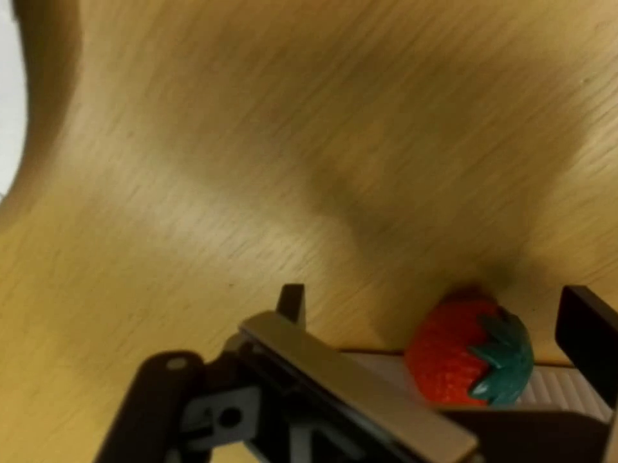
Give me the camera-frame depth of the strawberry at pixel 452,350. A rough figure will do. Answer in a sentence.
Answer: That's 162 millimetres.
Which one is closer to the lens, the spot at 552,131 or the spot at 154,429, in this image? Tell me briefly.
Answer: Looks like the spot at 154,429.
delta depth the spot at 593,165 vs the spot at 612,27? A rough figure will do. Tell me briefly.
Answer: About 24 millimetres.
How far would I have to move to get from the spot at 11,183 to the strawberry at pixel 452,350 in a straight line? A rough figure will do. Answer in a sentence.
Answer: It's about 157 millimetres.
